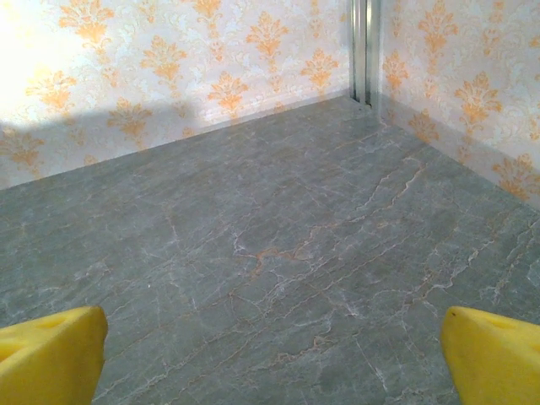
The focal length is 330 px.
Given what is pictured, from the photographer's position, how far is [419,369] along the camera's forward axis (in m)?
0.17

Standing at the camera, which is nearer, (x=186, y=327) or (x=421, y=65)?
(x=186, y=327)

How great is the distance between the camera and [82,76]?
1.346 feet

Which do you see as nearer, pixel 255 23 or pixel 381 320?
pixel 381 320

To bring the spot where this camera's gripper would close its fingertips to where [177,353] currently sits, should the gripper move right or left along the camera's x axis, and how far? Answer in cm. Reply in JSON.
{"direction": "left", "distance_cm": 5.9}

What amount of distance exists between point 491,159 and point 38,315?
43.6 centimetres

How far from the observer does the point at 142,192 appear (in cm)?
35.8

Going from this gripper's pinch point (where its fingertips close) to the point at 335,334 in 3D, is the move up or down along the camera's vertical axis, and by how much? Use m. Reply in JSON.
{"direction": "down", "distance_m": 0.044}

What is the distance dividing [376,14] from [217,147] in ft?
0.93

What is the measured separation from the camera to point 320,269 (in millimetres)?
235

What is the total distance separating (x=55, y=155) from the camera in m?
0.45

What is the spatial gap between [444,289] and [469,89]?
247mm

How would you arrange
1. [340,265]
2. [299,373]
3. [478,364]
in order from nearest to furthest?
[478,364] → [299,373] → [340,265]

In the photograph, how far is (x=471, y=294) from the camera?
0.660 ft

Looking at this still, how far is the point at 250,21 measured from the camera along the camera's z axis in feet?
1.44

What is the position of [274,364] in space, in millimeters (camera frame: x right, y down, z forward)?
(1, 93, 186)

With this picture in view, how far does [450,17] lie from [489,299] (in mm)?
297

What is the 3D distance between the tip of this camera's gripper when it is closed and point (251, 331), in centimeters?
12.1

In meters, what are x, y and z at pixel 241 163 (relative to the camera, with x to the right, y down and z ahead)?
(-0.036, -0.041, 0.375)

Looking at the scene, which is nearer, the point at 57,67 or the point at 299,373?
the point at 299,373

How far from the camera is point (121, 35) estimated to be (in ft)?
1.32

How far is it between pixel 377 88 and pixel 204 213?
0.34 m

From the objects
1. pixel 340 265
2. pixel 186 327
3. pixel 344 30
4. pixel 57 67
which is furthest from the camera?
pixel 344 30

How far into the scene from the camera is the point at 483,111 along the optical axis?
341mm

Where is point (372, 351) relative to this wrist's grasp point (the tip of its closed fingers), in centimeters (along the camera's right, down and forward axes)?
(5.5, 4.9, 8.9)

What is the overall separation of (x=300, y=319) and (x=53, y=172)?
423 mm

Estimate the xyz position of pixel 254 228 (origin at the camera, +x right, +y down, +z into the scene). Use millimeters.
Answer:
(-16, 24, 282)
